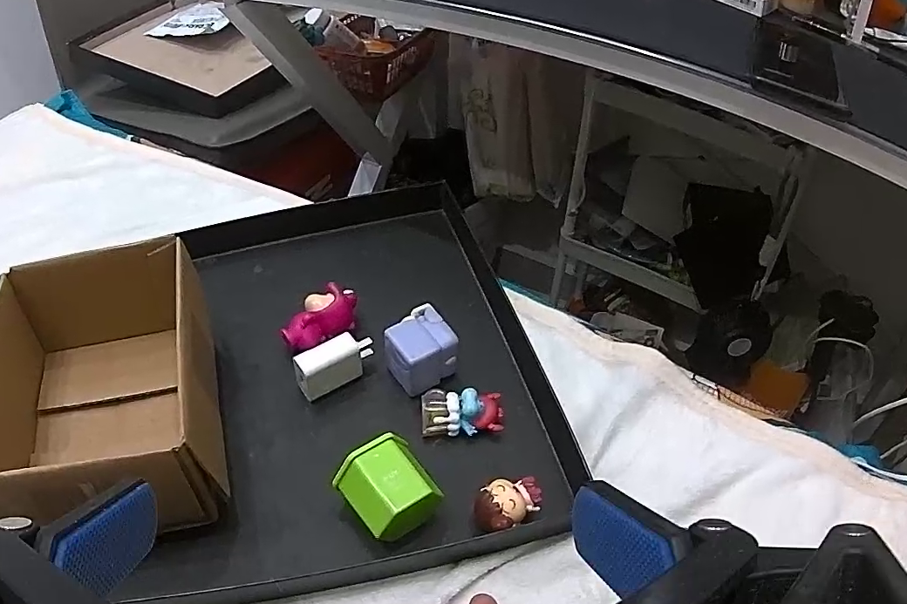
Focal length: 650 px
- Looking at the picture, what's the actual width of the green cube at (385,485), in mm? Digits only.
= 48
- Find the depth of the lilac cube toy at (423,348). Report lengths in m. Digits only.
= 0.447
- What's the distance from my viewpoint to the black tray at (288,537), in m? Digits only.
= 0.398
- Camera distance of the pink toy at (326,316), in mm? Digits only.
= 491
